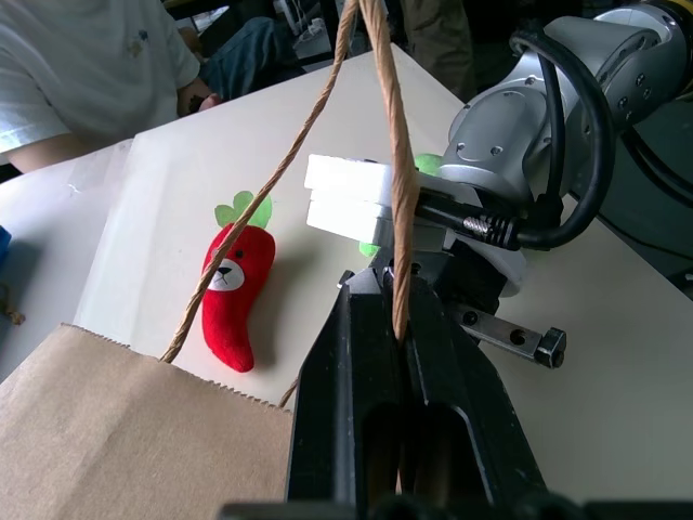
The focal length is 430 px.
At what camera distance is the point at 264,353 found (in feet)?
0.881

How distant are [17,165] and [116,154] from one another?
0.238m

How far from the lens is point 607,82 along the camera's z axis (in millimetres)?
192

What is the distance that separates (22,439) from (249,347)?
0.148 m

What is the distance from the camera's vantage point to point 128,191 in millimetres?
470

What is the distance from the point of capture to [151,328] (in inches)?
11.42

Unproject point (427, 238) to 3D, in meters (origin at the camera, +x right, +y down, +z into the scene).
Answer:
(0.029, -0.007, 0.153)

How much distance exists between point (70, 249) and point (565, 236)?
0.435 m

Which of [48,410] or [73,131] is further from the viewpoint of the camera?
[73,131]

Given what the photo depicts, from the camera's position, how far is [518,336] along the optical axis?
16.2 cm

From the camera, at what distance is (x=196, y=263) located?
0.331 metres

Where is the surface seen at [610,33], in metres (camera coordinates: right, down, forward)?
(0.123, -0.104, 0.196)

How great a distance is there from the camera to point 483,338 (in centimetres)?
16.5

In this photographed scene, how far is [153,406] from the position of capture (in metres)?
0.126

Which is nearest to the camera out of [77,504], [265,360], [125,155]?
[77,504]

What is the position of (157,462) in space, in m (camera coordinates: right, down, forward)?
(-0.052, 0.056, 0.115)

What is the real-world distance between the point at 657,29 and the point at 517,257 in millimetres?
132

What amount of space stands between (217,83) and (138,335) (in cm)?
98.8

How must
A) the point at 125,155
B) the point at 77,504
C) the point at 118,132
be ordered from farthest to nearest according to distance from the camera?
the point at 118,132 → the point at 125,155 → the point at 77,504

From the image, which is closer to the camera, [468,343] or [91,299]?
[468,343]

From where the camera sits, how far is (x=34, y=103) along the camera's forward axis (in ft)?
2.212

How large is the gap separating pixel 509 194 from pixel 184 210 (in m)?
0.316

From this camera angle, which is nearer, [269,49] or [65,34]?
[65,34]
